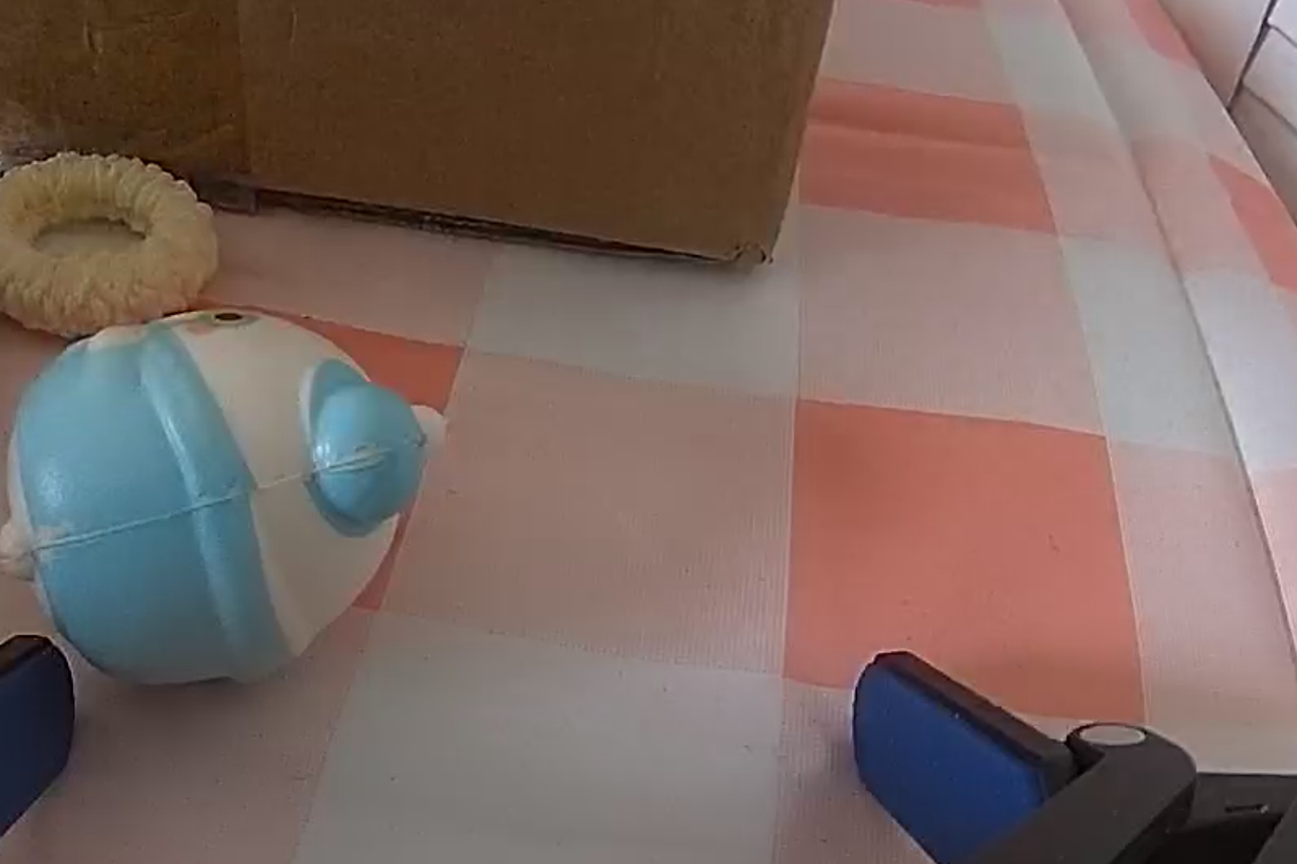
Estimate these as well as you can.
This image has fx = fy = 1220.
Input: If the camera were level and pointing due south, would the cream scrunchie be toward the west or east?
Output: east
Input: Towing the blue-and-white plush toy and the cream scrunchie away from the lens together, is the blue-and-white plush toy the trailing one?
Output: yes
Input: If this scene were split into depth-ordered layers for compositing, would the layer for the blue-and-white plush toy sit below the layer for the cream scrunchie?
Output: no
Input: Suppose the right side of the image were blacked out. Would the part of the cardboard box seen at (430, 15) be hidden?
Output: no
Input: Measuring sideways from the cream scrunchie, which edge of the frame, left or right, could a ruler reach only in the longest distance?
Output: right
